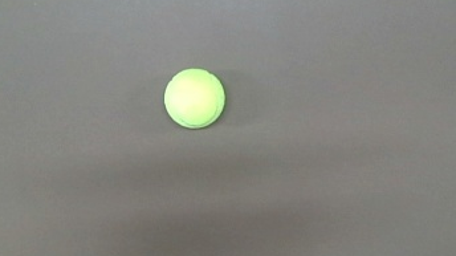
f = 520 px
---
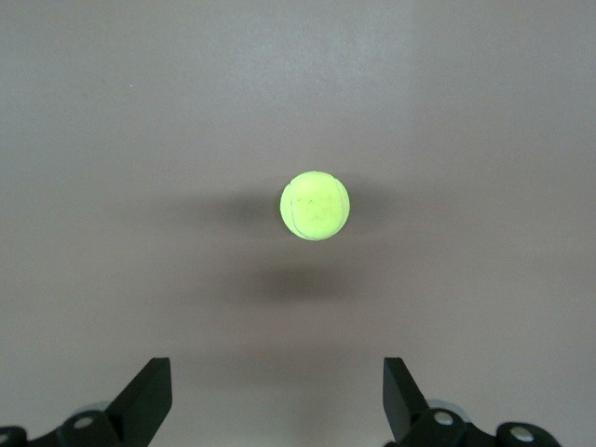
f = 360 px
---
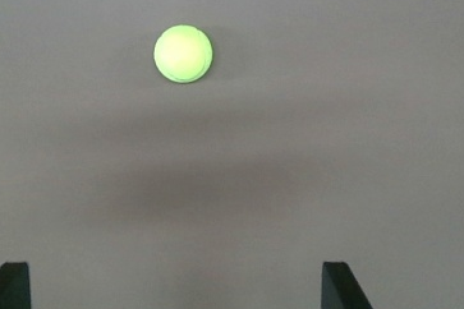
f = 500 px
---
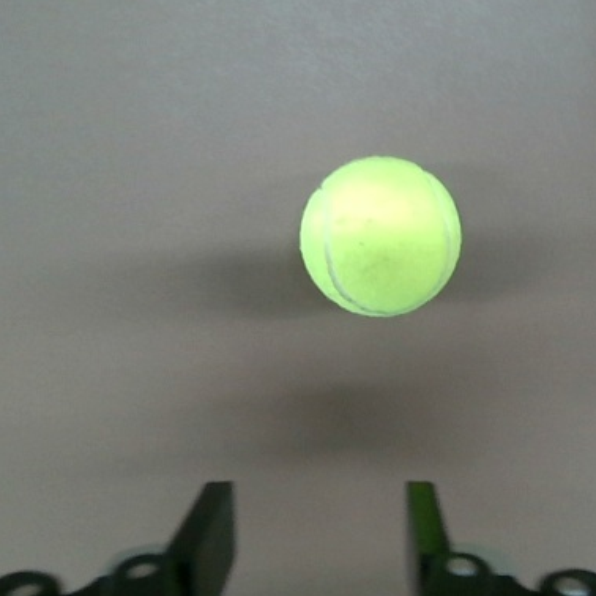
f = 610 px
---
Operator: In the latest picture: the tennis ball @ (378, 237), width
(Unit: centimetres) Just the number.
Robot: 6.3
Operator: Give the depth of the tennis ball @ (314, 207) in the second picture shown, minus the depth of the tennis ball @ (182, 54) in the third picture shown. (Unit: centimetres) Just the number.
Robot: -22.4
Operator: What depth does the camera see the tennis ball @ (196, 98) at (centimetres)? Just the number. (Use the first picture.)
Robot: 54.3
